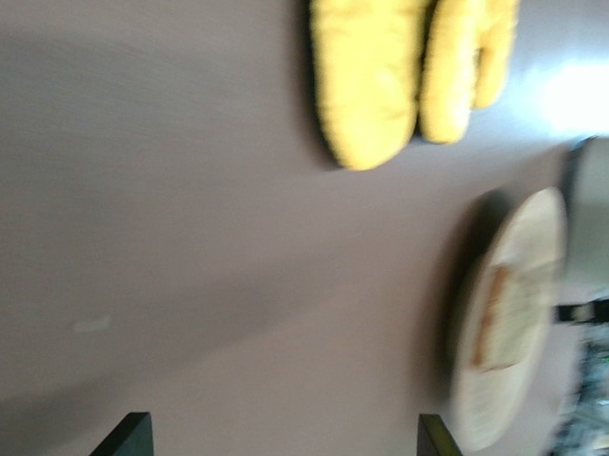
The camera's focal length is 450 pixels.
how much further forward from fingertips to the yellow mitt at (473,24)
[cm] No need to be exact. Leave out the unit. 14
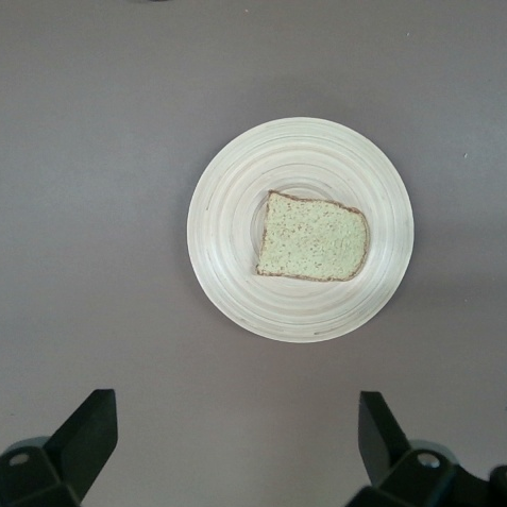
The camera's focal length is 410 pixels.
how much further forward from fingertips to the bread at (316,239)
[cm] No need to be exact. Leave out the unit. 41
